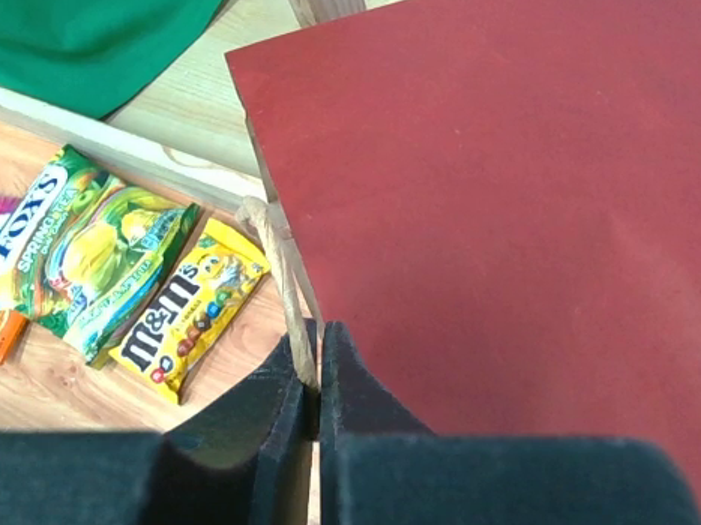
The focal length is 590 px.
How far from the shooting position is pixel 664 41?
0.768 ft

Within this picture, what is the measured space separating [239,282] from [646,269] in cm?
28.0

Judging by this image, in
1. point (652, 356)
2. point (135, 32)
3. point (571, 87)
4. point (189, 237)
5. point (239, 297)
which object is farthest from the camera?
point (135, 32)

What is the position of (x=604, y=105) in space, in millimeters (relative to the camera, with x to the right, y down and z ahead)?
(96, -59, 220)

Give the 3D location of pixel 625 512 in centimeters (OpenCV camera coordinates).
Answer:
(1.5, 1.3, 3.1)

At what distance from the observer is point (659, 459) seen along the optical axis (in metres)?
0.033

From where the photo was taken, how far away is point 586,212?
0.195 meters

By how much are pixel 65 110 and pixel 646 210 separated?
421mm

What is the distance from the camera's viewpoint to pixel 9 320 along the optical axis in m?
0.439

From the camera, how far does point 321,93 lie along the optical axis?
23.5 cm

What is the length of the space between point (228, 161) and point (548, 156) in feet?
0.977

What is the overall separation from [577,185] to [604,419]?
0.081 meters

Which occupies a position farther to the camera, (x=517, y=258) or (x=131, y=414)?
(x=131, y=414)

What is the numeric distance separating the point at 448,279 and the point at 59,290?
1.119 ft

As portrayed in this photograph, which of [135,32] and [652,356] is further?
[135,32]

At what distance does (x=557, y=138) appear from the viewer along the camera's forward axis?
21.3cm

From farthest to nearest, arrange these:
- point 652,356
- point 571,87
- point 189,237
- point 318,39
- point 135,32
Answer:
point 135,32
point 189,237
point 318,39
point 571,87
point 652,356

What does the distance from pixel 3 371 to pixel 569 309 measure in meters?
0.431

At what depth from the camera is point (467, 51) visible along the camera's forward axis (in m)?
0.242

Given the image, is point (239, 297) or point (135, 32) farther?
point (135, 32)

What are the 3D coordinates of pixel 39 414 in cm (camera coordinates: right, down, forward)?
(-22.7, 11.1, 42.3)

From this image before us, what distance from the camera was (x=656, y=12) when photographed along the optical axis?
246 millimetres

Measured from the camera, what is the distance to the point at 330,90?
0.773 ft
